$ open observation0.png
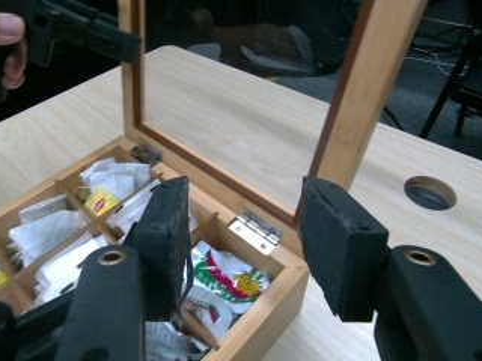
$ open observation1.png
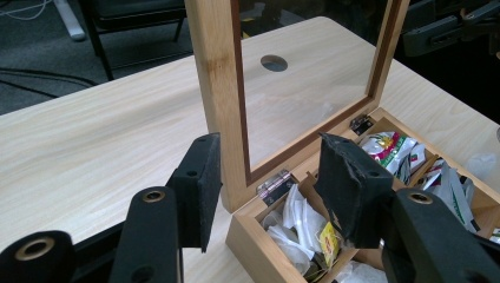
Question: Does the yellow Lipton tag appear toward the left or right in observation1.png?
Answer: right

